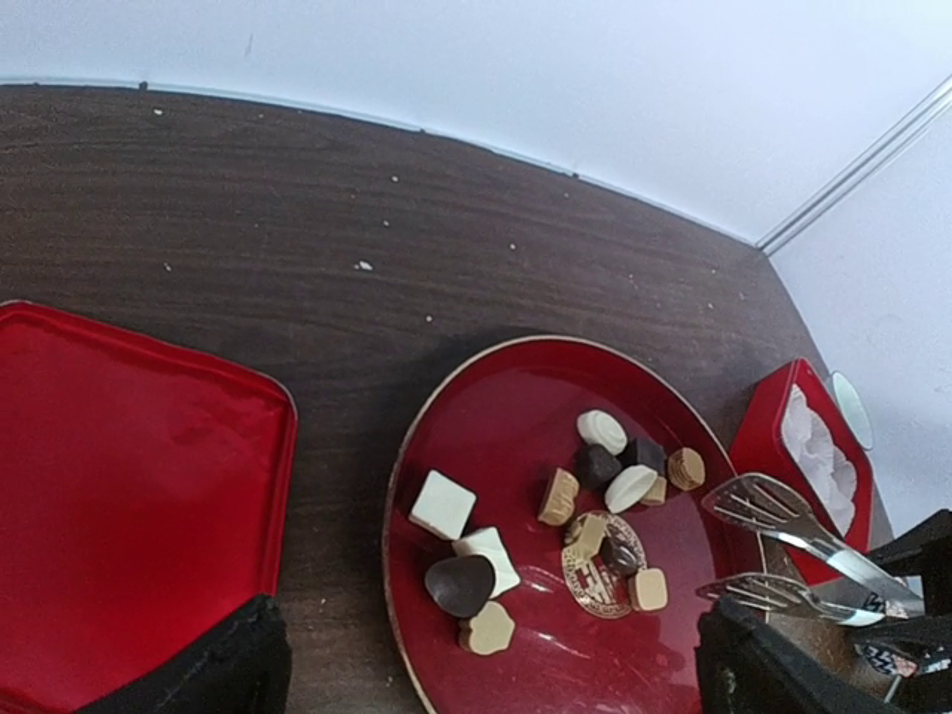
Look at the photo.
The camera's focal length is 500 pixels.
Question: If this image were shown on a transparent display and viewed from its front, is the tan chocolate at pixel (557, 509) to the left or right of the red lid at pixel (146, 449)?
Answer: right

Question: To tow the red lid at pixel (146, 449) farther from the tan chocolate at pixel (557, 509), which way should the robot drag it, left or right?
Answer: left

